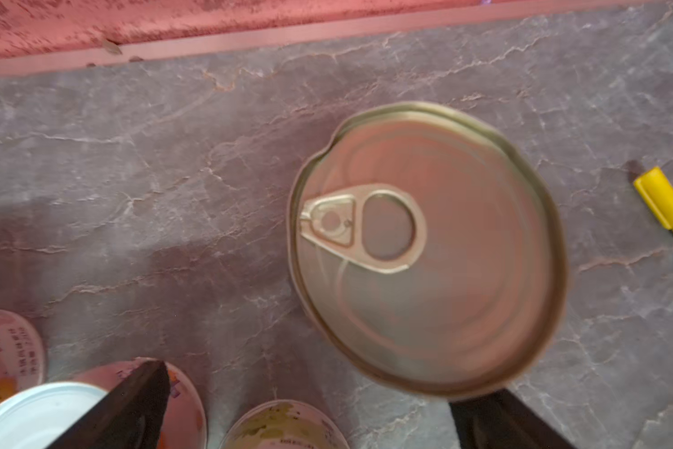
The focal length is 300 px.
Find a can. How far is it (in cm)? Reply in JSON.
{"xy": [426, 252], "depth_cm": 7.9}
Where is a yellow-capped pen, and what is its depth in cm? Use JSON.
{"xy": [645, 186], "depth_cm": 19.5}
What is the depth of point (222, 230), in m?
0.19
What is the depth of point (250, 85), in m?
0.22
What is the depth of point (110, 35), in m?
0.25
